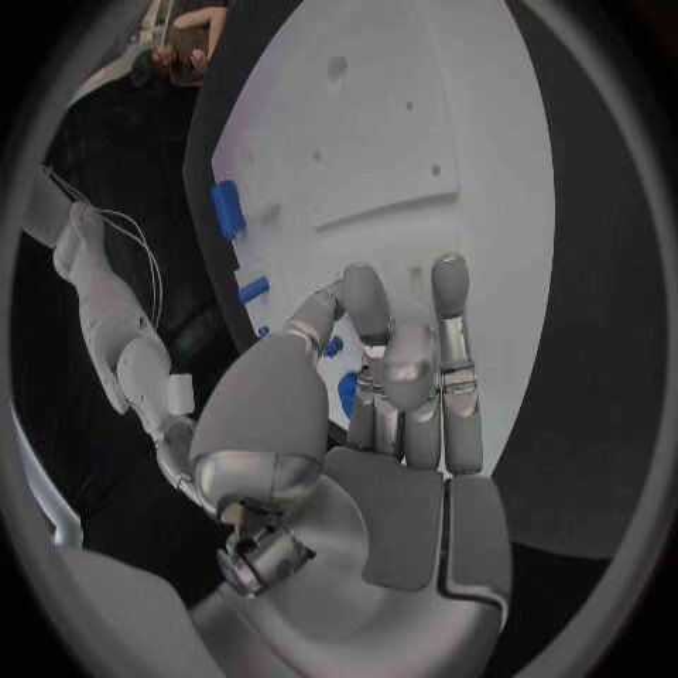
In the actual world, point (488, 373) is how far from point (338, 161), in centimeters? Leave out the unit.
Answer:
14.7
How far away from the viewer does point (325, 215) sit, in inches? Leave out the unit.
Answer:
5.1
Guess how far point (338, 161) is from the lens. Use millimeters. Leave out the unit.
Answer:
105
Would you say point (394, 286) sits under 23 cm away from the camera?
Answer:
Yes.
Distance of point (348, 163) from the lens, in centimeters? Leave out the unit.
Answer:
10.2
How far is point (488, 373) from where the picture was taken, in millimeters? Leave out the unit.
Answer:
103
